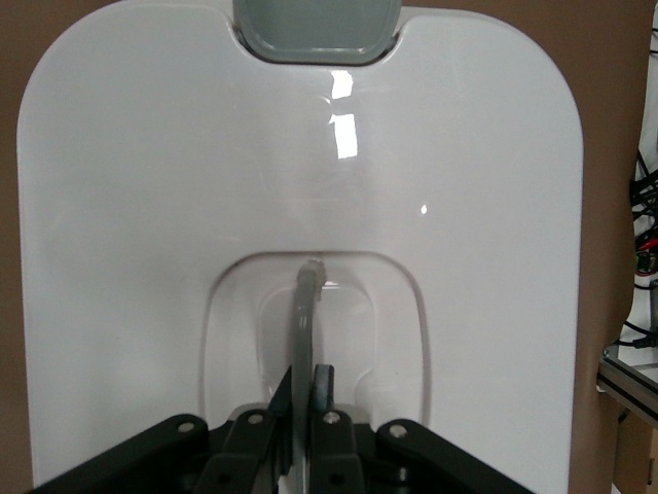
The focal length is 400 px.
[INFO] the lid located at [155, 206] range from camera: 15cm
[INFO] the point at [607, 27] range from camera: 52cm
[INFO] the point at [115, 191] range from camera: 15cm
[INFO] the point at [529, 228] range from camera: 17cm
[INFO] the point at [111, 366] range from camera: 16cm
